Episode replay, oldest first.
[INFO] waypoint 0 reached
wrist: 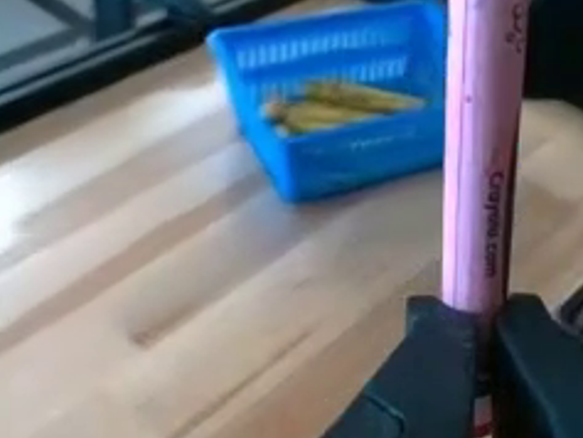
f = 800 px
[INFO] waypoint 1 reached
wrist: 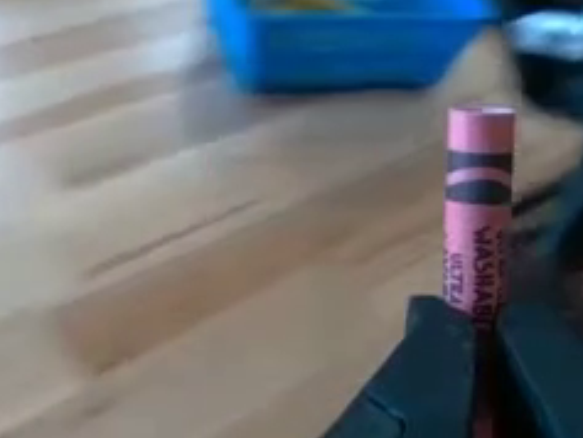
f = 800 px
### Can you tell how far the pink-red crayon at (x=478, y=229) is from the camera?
It's roughly 9.7 cm from the lens.

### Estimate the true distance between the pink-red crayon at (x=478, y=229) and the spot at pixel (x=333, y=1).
It's about 43.6 cm.

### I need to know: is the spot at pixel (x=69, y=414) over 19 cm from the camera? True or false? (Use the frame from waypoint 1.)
true

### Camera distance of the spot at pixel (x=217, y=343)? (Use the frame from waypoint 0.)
I'd estimate 38.5 cm.

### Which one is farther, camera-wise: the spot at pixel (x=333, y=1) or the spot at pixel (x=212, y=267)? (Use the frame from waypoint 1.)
Looks like the spot at pixel (x=333, y=1).

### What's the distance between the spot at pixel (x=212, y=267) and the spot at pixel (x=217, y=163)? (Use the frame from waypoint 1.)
6.8 cm

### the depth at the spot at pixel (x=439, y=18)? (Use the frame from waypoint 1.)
43.9 cm from the camera.

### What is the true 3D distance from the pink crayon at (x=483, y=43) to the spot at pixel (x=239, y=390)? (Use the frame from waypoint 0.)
It's about 30.1 cm.

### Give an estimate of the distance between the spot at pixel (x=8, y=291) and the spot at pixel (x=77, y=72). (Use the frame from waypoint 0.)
Best guess: 16.7 cm.

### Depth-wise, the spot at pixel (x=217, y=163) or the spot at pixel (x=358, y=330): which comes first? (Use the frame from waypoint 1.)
It's the spot at pixel (x=358, y=330).

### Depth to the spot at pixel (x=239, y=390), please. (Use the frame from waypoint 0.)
The spot at pixel (x=239, y=390) sits about 36.5 cm away.

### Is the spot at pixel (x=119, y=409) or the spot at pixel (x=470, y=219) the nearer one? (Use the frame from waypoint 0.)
The spot at pixel (x=470, y=219) is closer to the camera.

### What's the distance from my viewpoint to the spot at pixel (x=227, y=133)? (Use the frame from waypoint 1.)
The depth is 42.2 cm.

